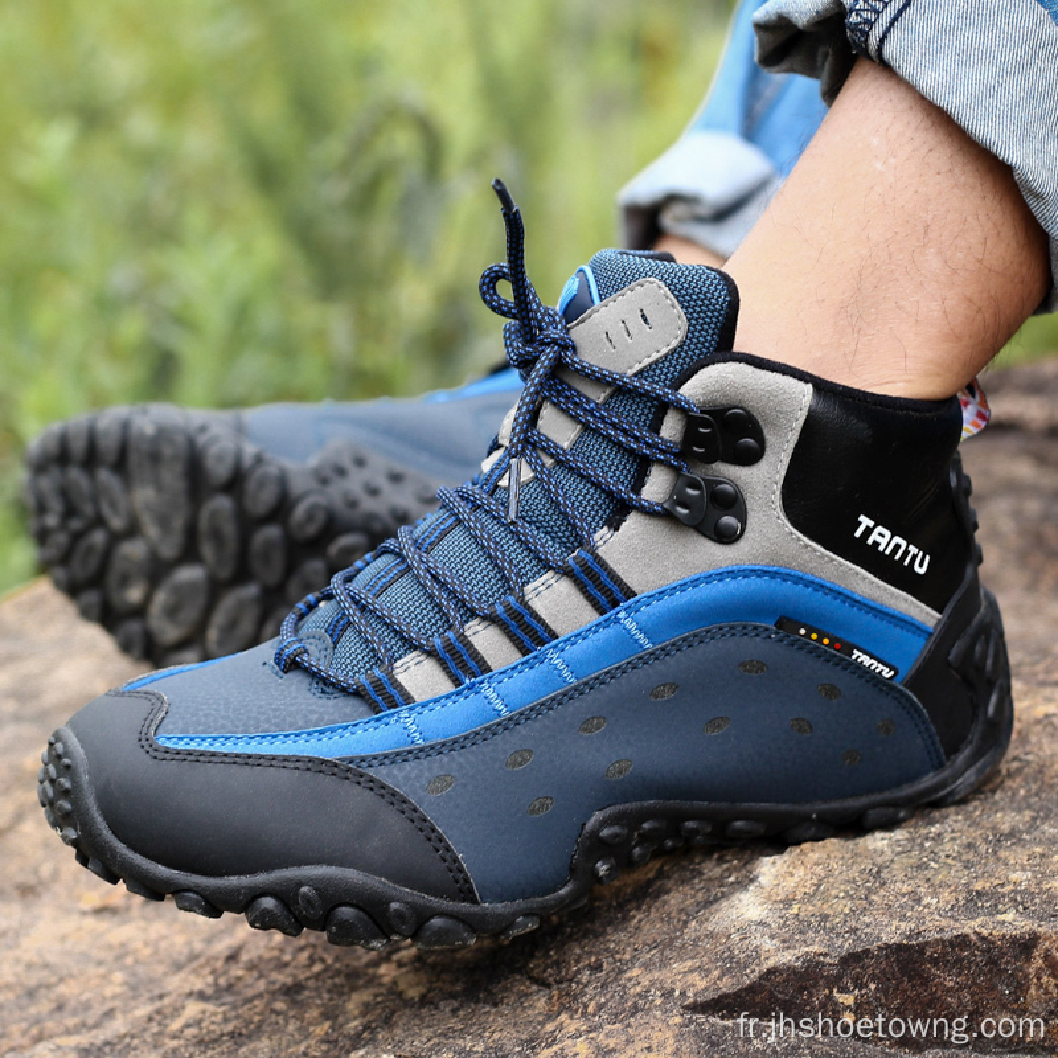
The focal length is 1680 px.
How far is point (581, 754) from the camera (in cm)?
52.4
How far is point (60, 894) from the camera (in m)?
0.668
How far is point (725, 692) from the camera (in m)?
0.534
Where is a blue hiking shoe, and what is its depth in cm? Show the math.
Location: (575, 650)
Edge pixels: (86, 861), (966, 484)
Apparent span = √((966 - 86)² + (861 - 484)²) = 957 px
Actual span ≈ 29.8 cm
Distance = focal length × actual span / apparent span = 1680 × 29.8 / 957 = 52.3 cm
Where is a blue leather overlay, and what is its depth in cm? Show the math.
Location: (597, 656)
Edge pixels: (163, 741), (925, 624)
Apparent span = √((925 - 163)² + (741 - 624)²) = 771 px
Actual span ≈ 24.0 cm
Distance = focal length × actual span / apparent span = 1680 × 24.0 / 771 = 52.3 cm
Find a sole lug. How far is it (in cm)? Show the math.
Location: (355, 929)
Edge pixels: (327, 919), (389, 942)
Apparent span = √((389 - 327)² + (942 - 919)²) = 66 px
Actual span ≈ 2.0 cm
Distance = focal length × actual span / apparent span = 1680 × 2.0 / 66 = 50.9 cm
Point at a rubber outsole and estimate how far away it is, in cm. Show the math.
Location: (594, 851)
Edge pixels: (91, 870), (997, 765)
Apparent span = √((997 - 91)² + (870 - 765)²) = 912 px
Actual span ≈ 27.8 cm
Distance = focal length × actual span / apparent span = 1680 × 27.8 / 912 = 51.2 cm
